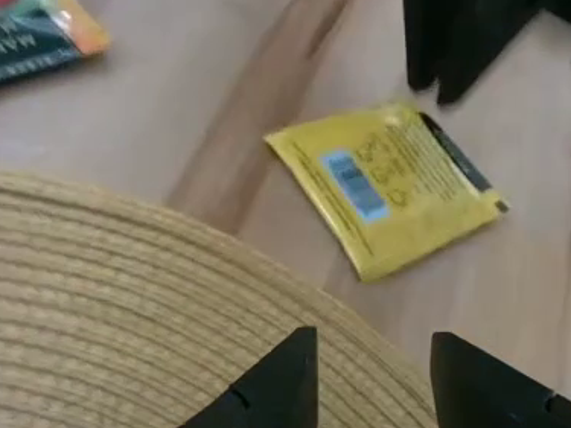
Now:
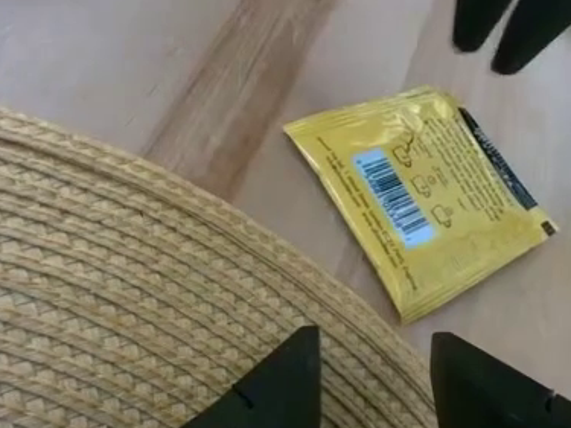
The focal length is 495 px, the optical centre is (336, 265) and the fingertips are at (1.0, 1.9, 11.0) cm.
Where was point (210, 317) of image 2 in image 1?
[225, 326]
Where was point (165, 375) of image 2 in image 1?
[190, 371]
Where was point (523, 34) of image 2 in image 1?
[466, 72]
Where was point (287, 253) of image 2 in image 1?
[283, 274]
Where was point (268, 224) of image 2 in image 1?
[268, 250]
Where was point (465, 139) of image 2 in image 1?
[425, 139]
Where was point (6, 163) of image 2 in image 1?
[69, 221]
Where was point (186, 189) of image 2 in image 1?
[201, 229]
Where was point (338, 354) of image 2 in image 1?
[329, 351]
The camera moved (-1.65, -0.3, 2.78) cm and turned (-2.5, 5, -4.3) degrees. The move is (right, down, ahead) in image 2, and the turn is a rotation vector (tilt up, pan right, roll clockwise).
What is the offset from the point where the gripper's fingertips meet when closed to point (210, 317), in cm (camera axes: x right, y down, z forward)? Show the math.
Same point in image 1: (225, 326)
Lens distortion: small
Corrected for the turn = (225, 326) rotated by (2.5, -5, 4.3) degrees = (176, 295)
Disparity in x = 176 − 210 = -34 px
Pixels from centre = 176 − 336 = -160 px
Depth = (focal length × move right − pixels from centre × move ahead) ÷ disparity = (495 × (-1.65) − (-160) × 2.78) ÷ (-34) = (-816.75 − (-444.8)) ÷ (-34) = -371.95 ÷ (-34) = 10.9 cm
Right of the camera = (x − centre x) × depth ÷ focal length = (210 − 336) × 10.9 ÷ 495 = -2.8 cm
Down from the camera = (y − centre y) × depth ÷ focal length = (317 − 265) × 10.9 ÷ 495 = 1.1 cm
Offset = (right, down, depth) − fingertips = (-2.8, 1.1, 10.9) − (1.0, 1.9, 11.0) = (-3.8, -0.8, -0.1) cm
Is that point where the fingertips would close? maybe
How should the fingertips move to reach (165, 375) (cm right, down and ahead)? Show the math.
Same point in image 1: (190, 371)
Lens distortion: small
Corrected for the turn = (190, 371) rotated by (2.5, -5, 4.3) degrees = (136, 338)
Disparity in y = 338 − 375 = -37 px
Pixels from centre = 338 − 265 = 73 px
Depth = (focal length × move down − pixels from centre × move ahead) ÷ disparity = (495 × (-0.3) − 73 × 2.78) ÷ (-37) = (-148.5 − 202.94) ÷ (-37) = -351.44 ÷ (-37) = 9.5 cm
Right of the camera = (x − centre x) × depth ÷ focal length = (165 − 336) × 9.5 ÷ 495 = -3.3 cm
Down from the camera = (y − centre y) × depth ÷ focal length = (375 − 265) × 9.5 ÷ 495 = 2.1 cm
Offset = (right, down, depth) − fingertips = (-3.3, 2.1, 9.5) − (1.0, 1.9, 11.0) = (-4.3, 0.2, -1.5) cm
Is that point where the fingertips would close? maybe
